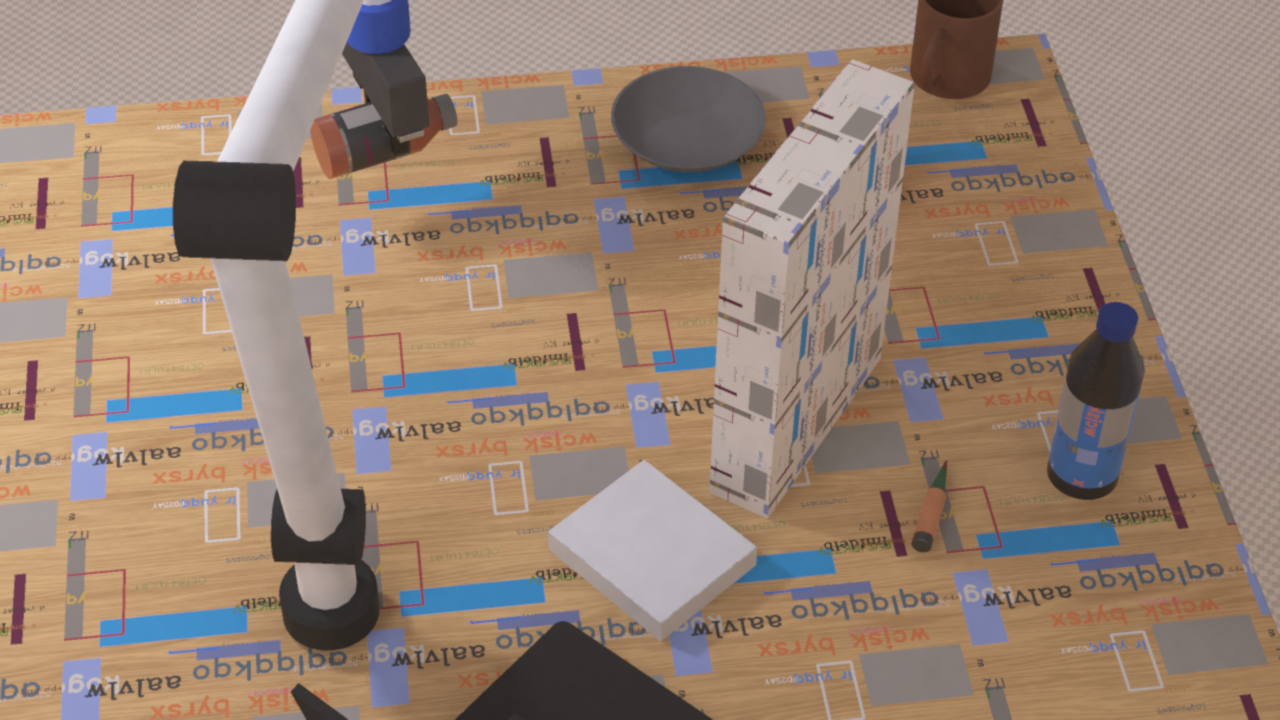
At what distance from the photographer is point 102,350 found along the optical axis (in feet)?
6.58

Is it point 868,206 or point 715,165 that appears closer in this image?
point 868,206

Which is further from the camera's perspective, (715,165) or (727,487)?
(715,165)

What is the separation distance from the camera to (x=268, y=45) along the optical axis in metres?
3.38

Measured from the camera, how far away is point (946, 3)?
2248 mm

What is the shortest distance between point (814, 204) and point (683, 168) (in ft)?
1.48

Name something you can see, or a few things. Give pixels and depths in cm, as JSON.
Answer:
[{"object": "bowl", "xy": [688, 118], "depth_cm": 220.9}, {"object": "bottle", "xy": [369, 137], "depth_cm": 200.0}]

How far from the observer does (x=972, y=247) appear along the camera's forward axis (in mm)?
2101

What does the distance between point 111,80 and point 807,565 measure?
70.66 inches

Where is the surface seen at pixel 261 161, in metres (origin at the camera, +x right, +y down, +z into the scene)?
(-0.224, -0.117, 1.396)

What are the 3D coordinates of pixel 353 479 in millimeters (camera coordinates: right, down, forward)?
(-232, 97, 1911)

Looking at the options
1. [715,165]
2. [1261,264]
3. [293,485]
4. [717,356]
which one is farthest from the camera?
[1261,264]

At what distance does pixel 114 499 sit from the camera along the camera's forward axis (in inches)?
74.58

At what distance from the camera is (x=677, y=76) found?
7.293 ft

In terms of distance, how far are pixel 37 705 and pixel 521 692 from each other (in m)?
0.36

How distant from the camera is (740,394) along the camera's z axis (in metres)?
1.80

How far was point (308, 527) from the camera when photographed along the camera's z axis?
169.3 centimetres

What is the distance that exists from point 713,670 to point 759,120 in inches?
23.76
